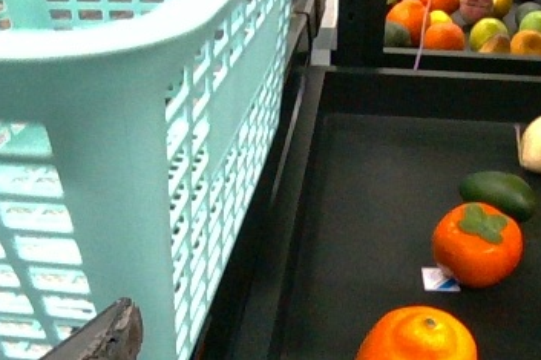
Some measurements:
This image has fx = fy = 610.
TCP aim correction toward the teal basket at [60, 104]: Left: 8 centimetres, up: 1 centimetre.
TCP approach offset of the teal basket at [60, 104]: 8 centimetres.
